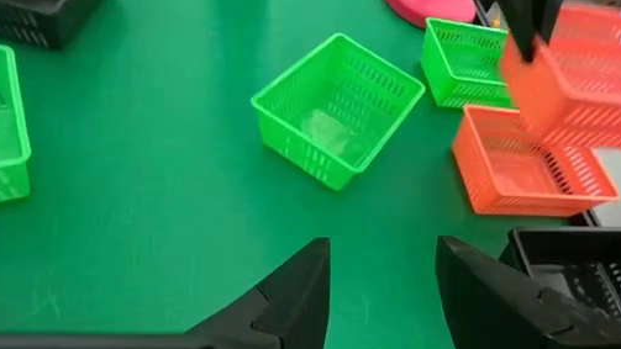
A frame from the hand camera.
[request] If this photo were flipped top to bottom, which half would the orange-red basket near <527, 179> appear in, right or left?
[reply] right
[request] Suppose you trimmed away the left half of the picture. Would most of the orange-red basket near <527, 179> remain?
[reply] yes
